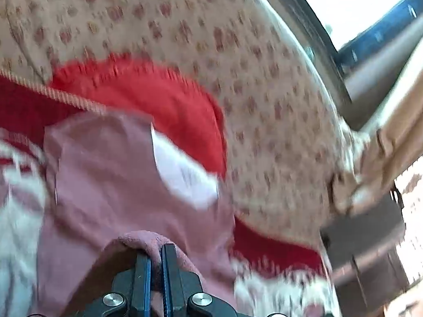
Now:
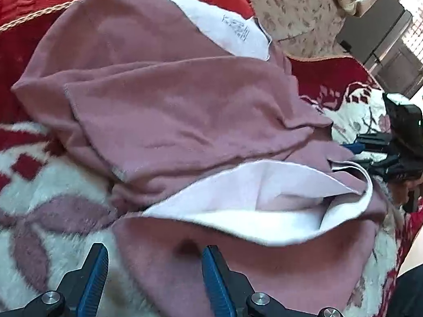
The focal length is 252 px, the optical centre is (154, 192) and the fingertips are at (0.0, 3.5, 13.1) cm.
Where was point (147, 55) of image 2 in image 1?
[114, 159]
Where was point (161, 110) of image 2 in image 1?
[101, 191]
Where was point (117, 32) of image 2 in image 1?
[108, 139]
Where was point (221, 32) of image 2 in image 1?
[172, 171]
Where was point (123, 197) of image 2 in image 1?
[51, 210]
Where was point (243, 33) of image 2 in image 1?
[189, 180]
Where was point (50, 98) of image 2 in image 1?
[55, 147]
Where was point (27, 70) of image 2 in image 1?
[56, 125]
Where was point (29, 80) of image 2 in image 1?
[54, 130]
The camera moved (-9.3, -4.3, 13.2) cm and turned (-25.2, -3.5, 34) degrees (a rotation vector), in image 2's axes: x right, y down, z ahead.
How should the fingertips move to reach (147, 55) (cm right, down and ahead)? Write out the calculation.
In image 1: (114, 159)
Lens distortion: large, but it has little effect on this depth
With the camera's turn undone = (114, 159) rotated by (25.2, 3.5, -34) degrees = (76, 69)
Disparity in x = 76 − 147 = -71 px
Pixels from centre = 76 − 154 = -78 px
Depth = (focal length × move right − pixels from centre × move ahead) ÷ disparity = (252 × (-9.3) − (-78) × 13.2) ÷ (-71) = (-2343.6 − (-1029.6)) ÷ (-71) = -1314 ÷ (-71) = 18.5 cm
Right of the camera ≈ -0.6 cm
Down from the camera ≈ -11.4 cm
Offset = (right, down, depth) − fingertips = (-0.6, -11.4, 18.5) − (0.0, 3.5, 13.1) = (-0.6, -14.9, 5.4) cm
Between the fingers? no
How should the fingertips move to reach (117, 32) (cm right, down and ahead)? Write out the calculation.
In image 1: (108, 139)
Lens distortion: large, but it has little effect on this depth
With the camera's turn undone = (108, 139) rotated by (25.2, 3.5, -34) degrees = (55, 52)
Disparity in x = 55 − 117 = -62 px
Pixels from centre = 55 − 154 = -99 px
Depth = (focal length × move right − pixels from centre × move ahead) ÷ disparity = (252 × (-9.3) − (-99) × 13.2) ÷ (-62) = (-2343.6 − (-1306.8)) ÷ (-62) = -1036.8 ÷ (-62) = 16.7 cm
Right of the camera ≈ -2.9 cm
Down from the camera ≈ -12.6 cm
Offset = (right, down, depth) − fingertips = (-2.9, -12.6, 16.7) − (0.0, 3.5, 13.1) = (-2.9, -16.1, 3.6) cm
Between the fingers? no
